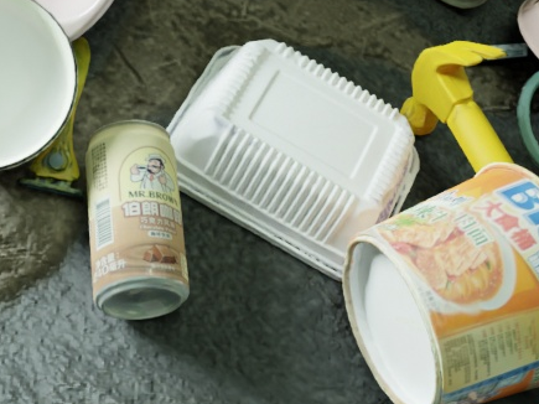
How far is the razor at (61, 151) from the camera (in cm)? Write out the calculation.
Opposite edges: (74, 40), (66, 197)
Real size across the line of sight ~ 10.5 cm
Size in pixels = sqrt((74 - 66)**2 + (197 - 40)**2) = 157 px
Focal length ~ 1140 px
Depth = focal length * real size / size in pixels = 1140 * 10.5 / 157 = 76.2 cm
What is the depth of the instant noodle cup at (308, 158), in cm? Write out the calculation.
Opposite edges: (191, 90), (399, 211)
Real size across the line of sight ~ 16.8 cm
Size in pixels = sqrt((399 - 191)**2 + (211 - 90)**2) = 241 px
Depth = focal length * real size / size in pixels = 1140 * 16.8 / 241 = 79.5 cm
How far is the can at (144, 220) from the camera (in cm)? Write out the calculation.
Opposite edges: (129, 121), (143, 319)
Real size across the line of sight ~ 12.5 cm
Size in pixels = sqrt((143 - 129)**2 + (319 - 121)**2) = 198 px
Depth = focal length * real size / size in pixels = 1140 * 12.5 / 198 = 72.0 cm
